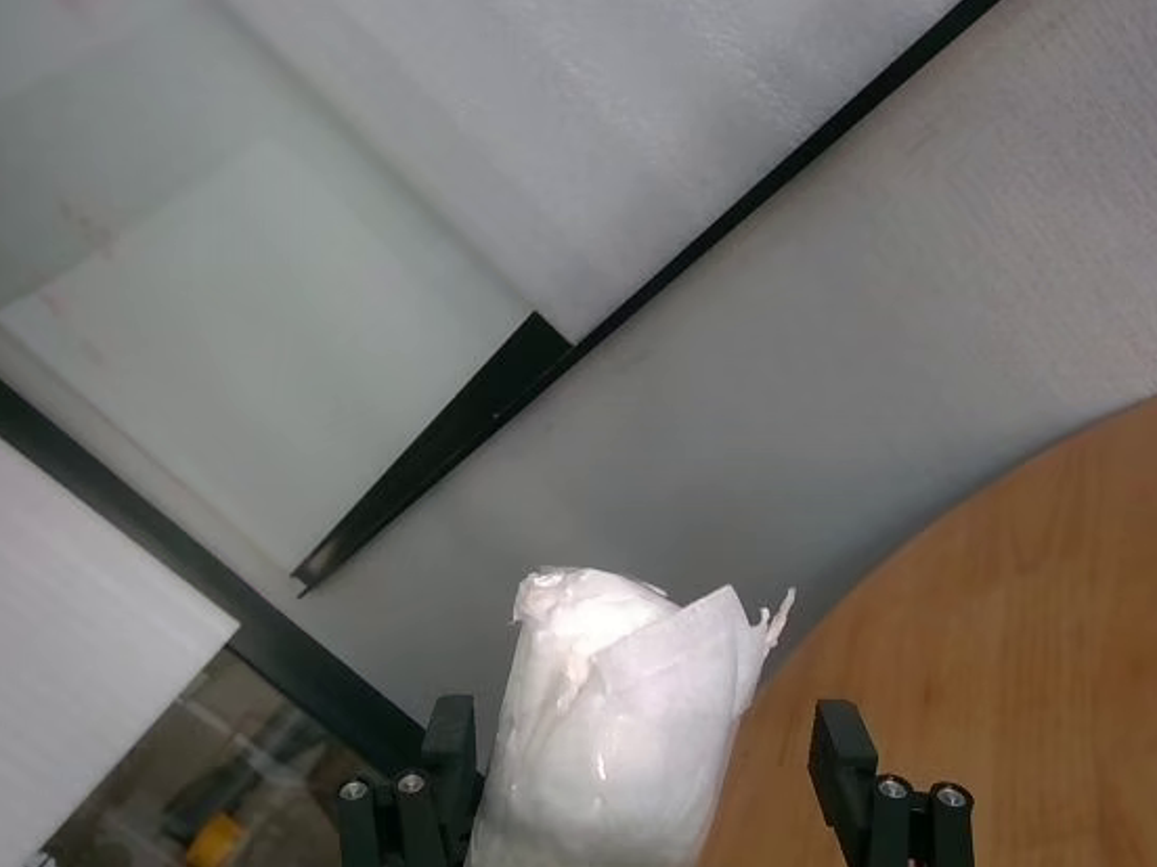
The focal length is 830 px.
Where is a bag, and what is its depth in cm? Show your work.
Pixel: (610, 731)
Opposite edges: (500, 722), (727, 765)
Size in pixels = √((727 - 500)² + (765 - 722)²) = 231 px
Actual size ≈ 4.2 cm
Distance = focal length × actual size / size in pixels = 830 × 4.2 / 231 = 15.1 cm
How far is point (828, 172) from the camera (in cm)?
49.0
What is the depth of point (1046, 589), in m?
0.438
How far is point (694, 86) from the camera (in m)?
0.471
